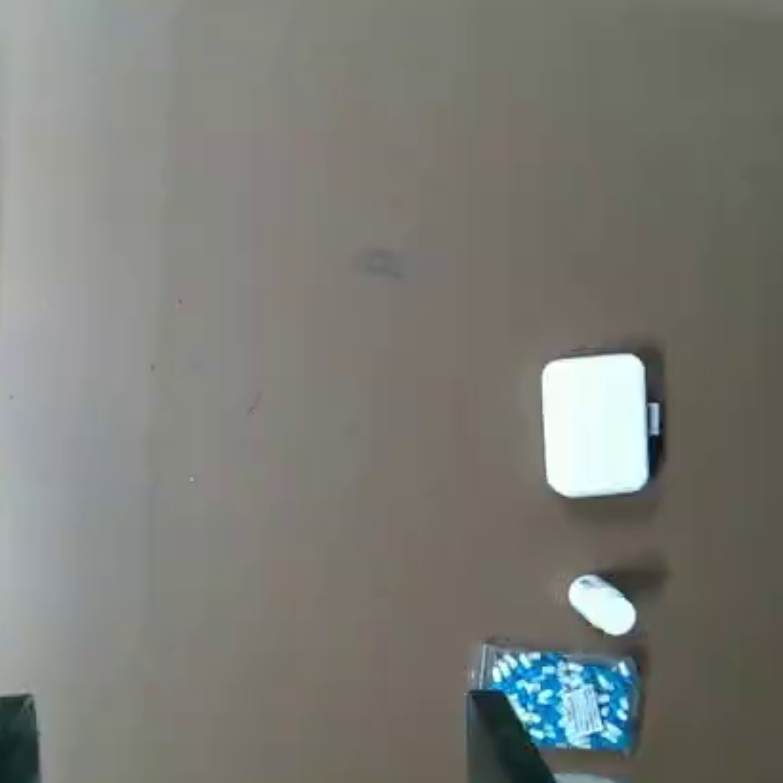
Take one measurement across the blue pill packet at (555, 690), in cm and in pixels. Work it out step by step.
Real size ≈ 8.3 cm
Opposite edges: (550, 749), (559, 652)
Size in the image = √((559 − 550)² + (749 − 652)²) = 97 px
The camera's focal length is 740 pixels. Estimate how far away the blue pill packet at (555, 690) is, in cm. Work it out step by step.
Distance = focal length × real size ÷ size in the image = 740 × 8.3 ÷ 97 = 63.3 cm
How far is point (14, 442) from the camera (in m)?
0.595
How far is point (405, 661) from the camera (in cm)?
62.4
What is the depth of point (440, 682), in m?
0.627
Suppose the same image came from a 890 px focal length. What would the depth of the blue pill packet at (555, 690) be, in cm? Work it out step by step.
Distance = focal length × real size ÷ size in the image = 890 × 8.3 ÷ 97 = 76.2 cm
